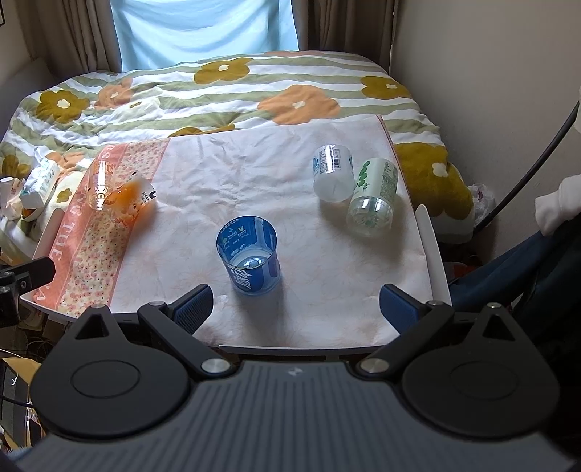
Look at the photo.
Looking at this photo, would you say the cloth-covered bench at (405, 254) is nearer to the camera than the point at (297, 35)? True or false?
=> true
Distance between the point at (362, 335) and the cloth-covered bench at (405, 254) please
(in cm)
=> Approximately 13.0 cm.
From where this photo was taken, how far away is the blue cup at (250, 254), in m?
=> The blue cup at (250, 254) sits about 0.327 m away.
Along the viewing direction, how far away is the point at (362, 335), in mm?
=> That's 296 mm.
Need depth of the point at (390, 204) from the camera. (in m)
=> Its depth is about 0.346 m.
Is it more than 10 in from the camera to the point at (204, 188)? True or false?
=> true
